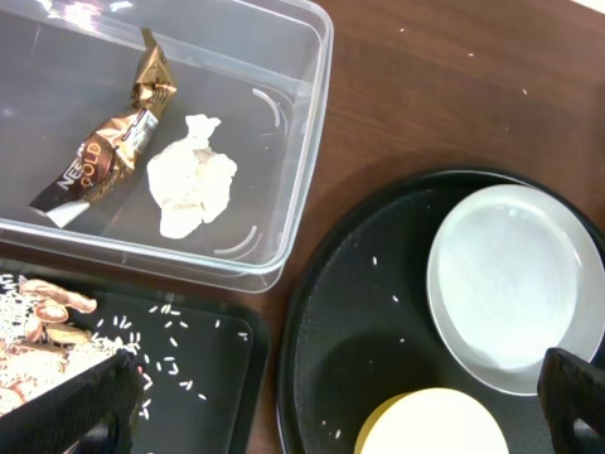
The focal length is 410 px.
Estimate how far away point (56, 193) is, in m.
0.278
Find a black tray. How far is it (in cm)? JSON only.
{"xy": [363, 351], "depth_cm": 33.9}
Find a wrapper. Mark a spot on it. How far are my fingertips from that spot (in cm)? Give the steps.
Where the fingertips would meet: at (339, 372), depth: about 9.5 cm
Wrapper: at (111, 149), depth: about 29.4 cm
Ahead = object depth - fingertip depth = 29.4 - 9.5 = 19.9 cm
Right of the fingertips: about -16.7 cm
Down from the fingertips: about -9.0 cm
Total distance = sqrt(ahead^2 + right^2 + down^2) = sqrt(19.9^2 + (-16.7)^2 + (-9.0)^2) = 27.5 cm
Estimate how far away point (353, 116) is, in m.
0.387
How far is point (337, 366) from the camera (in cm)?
33.1
